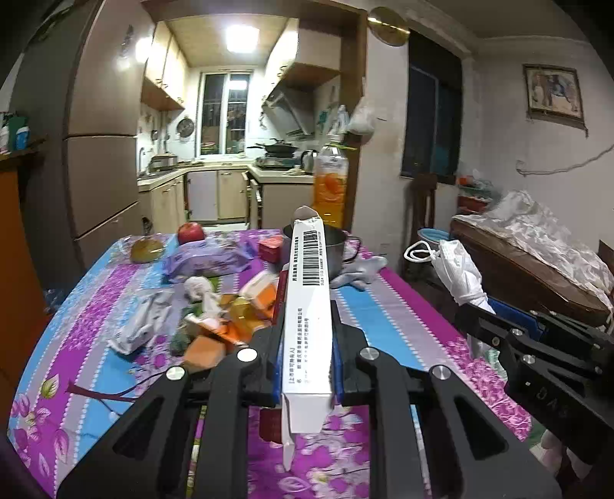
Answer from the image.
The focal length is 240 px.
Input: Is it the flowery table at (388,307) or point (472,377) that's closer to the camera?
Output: point (472,377)
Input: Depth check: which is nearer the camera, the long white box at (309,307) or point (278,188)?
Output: long white box at (309,307)
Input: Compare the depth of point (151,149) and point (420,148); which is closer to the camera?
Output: point (420,148)
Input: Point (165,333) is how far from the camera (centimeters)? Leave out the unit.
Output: 29.0
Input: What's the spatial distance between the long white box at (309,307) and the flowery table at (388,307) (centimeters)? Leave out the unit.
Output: 34.7
